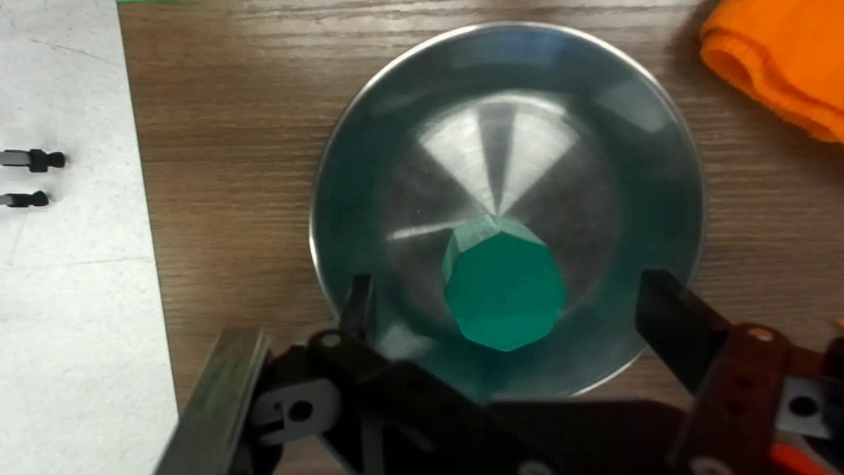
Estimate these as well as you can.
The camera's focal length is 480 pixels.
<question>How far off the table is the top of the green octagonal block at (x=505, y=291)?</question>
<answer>around 5.3 centimetres</answer>
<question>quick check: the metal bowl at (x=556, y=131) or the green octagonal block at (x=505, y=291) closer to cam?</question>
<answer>the green octagonal block</answer>
